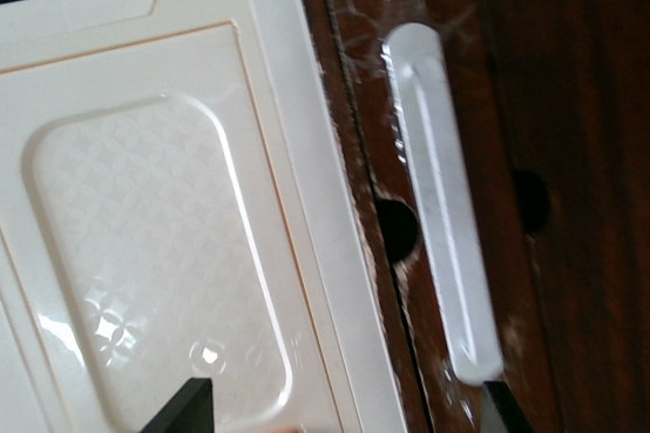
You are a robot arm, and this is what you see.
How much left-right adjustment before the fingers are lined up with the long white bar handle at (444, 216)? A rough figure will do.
Estimate: 49 millimeters right.
